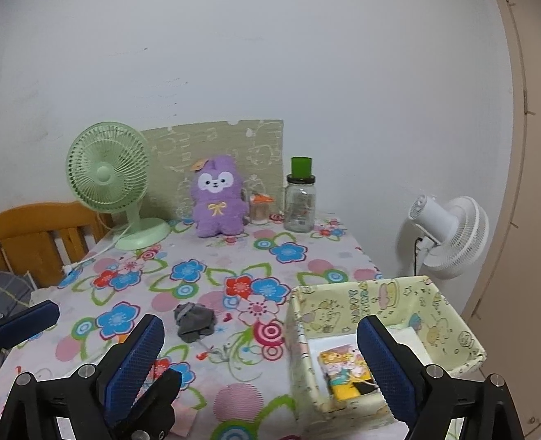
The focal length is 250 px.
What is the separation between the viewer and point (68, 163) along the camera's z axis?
1.400ft

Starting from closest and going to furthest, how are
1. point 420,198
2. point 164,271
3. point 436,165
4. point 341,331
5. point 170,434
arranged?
point 170,434 → point 341,331 → point 164,271 → point 420,198 → point 436,165

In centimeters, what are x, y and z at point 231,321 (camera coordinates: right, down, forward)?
(-5.9, 15.4, 35.9)

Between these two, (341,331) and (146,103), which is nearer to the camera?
(341,331)

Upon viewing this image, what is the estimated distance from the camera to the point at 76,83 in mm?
534

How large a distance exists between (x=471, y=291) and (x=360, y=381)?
131.5 cm

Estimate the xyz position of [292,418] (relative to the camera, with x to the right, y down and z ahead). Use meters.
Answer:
(0.027, 0.214, 0.212)

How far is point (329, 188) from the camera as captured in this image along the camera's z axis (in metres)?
0.767

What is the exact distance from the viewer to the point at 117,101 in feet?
1.938

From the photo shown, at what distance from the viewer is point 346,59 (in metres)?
0.618

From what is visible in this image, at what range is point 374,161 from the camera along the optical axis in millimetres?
745

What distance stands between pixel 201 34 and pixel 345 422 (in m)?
0.838

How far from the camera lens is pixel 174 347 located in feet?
1.001

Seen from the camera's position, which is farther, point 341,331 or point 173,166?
point 173,166

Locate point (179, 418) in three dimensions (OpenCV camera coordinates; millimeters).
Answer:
(-100, 217, 202)

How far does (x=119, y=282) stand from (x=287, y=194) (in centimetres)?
44.4

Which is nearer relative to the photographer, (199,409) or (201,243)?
(199,409)

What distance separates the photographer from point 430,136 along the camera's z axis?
0.721 metres

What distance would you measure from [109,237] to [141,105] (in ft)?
1.307

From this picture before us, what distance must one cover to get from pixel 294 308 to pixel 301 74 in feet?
2.086

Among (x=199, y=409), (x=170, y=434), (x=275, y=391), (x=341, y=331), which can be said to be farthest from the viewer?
(x=341, y=331)

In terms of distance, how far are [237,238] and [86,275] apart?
0.383m

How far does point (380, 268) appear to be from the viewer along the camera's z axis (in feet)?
2.967
